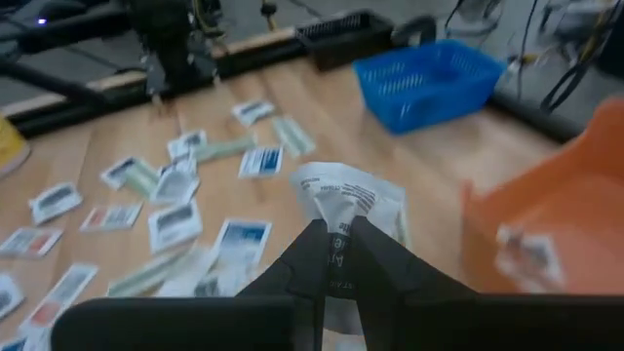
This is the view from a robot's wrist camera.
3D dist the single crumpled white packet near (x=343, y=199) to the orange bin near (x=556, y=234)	24.7 cm.
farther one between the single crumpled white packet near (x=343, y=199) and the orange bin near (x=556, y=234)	The orange bin.
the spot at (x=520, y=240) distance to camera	25.8 cm.
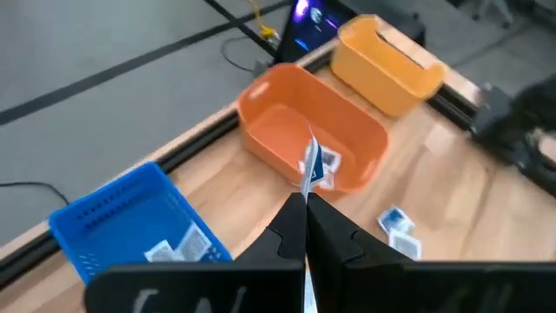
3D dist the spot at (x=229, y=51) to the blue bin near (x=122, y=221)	163.6 cm.
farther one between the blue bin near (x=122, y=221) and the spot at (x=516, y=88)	The spot at (x=516, y=88).
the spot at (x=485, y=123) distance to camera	56.7 cm.
